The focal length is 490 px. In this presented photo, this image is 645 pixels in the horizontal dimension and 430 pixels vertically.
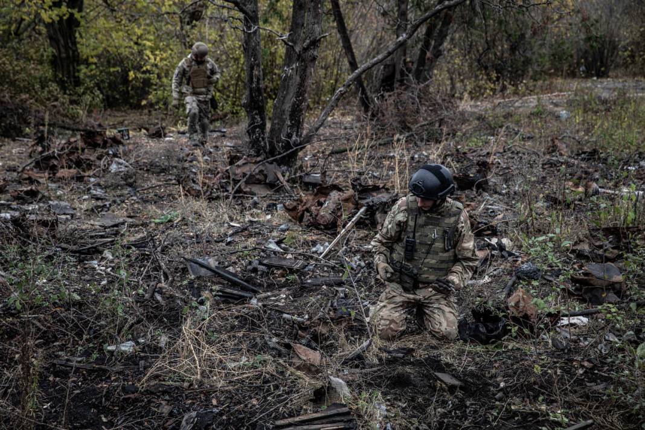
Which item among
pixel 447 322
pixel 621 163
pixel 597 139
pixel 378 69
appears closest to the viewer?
pixel 447 322

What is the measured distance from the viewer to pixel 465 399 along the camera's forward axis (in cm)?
272

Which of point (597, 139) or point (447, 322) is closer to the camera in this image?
point (447, 322)

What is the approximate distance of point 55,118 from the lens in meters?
10.4

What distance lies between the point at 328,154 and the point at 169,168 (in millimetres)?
2436

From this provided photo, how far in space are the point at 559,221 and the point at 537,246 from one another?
3.06 ft

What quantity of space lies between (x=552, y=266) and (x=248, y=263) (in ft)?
8.65

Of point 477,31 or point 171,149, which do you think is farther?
point 477,31

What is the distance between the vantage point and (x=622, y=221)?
14.3ft

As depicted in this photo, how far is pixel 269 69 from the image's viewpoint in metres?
11.5

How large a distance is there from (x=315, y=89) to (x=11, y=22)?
8.74 meters

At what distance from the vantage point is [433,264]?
11.2 ft

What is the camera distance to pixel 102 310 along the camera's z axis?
3.39 m

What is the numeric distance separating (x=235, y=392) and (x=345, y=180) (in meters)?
3.83

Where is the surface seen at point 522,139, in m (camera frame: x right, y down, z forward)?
(3.21, -1.21, 7.84)

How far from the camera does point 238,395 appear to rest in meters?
2.79

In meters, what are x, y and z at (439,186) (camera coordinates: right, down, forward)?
(0.75, -0.18, 3.12)

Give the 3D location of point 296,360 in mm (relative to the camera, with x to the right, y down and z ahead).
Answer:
(-159, 902, 3033)

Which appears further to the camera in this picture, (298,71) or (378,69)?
(378,69)

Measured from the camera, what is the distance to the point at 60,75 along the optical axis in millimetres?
12727

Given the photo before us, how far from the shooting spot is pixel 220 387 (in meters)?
2.85

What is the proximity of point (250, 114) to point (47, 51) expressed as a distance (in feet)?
28.9

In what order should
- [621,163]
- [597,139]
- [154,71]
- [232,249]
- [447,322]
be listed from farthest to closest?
1. [154,71]
2. [597,139]
3. [621,163]
4. [232,249]
5. [447,322]
